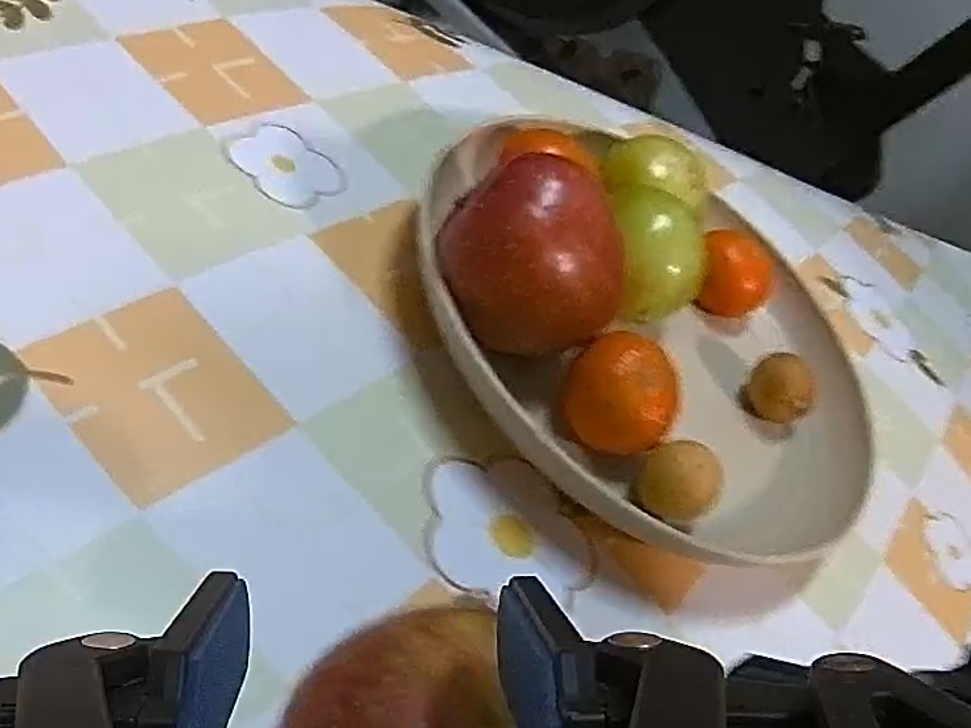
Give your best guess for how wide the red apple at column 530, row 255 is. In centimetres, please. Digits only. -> 5
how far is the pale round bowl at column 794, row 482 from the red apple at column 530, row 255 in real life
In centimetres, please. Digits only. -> 15
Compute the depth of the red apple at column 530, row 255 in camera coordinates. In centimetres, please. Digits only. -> 27
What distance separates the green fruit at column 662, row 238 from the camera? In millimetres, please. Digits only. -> 325
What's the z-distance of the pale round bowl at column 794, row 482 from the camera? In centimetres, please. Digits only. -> 34
